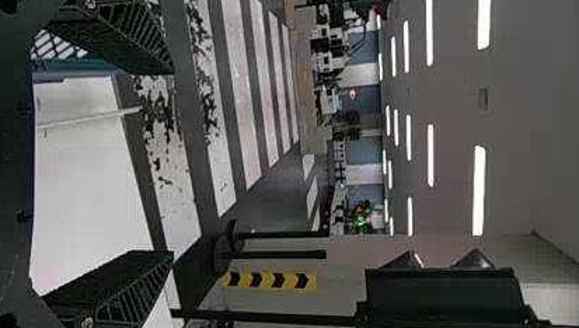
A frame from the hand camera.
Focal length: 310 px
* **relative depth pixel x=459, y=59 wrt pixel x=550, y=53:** 191 centimetres.
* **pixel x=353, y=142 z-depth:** 1434 centimetres.
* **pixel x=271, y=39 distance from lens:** 466 centimetres.
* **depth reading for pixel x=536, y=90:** 257 centimetres.
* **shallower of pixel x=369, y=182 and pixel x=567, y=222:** Pixel x=567, y=222.
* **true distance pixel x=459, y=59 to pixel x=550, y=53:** 204 centimetres.
